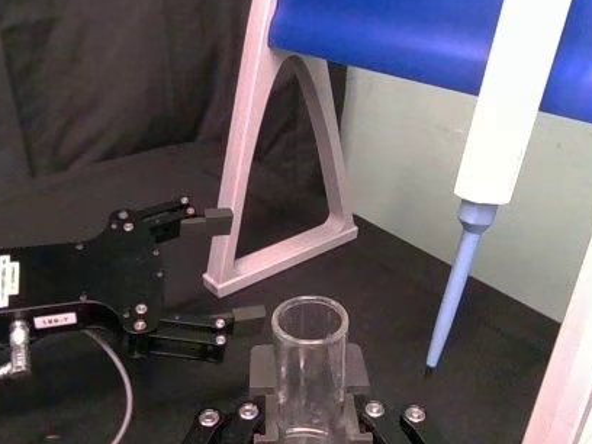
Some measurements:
Q1. Identify whichever of the spot at pixel (x=392, y=61) and the spot at pixel (x=588, y=140) lies farther from the camera.
A) the spot at pixel (x=588, y=140) B) the spot at pixel (x=392, y=61)
A1. A

Q2. Could you estimate how far the spot at pixel (x=99, y=391) is from the camera?
A) 21.9 cm B) 12.0 cm C) 72.2 cm D) 39.7 cm
A2. D

Q3. Tell me the distance between the camera and the spot at pixel (x=422, y=180).
A) 201.0 cm B) 94.3 cm C) 20.8 cm D) 44.2 cm
A3. B

Q4. Give the depth of the spot at pixel (x=273, y=199) relative to the camera.
A) 32.9 cm B) 16.2 cm C) 7.9 cm D) 66.8 cm
A4. D

Q5. Estimate, in the real 3D scene, the distance from the spot at pixel (x=273, y=199) to the spot at pixel (x=99, y=391).
A) 71.2 cm B) 32.6 cm
A5. B

Q6. I'd like the distance from the camera to the spot at pixel (x=93, y=126).
A) 139.1 cm B) 73.0 cm
A6. B

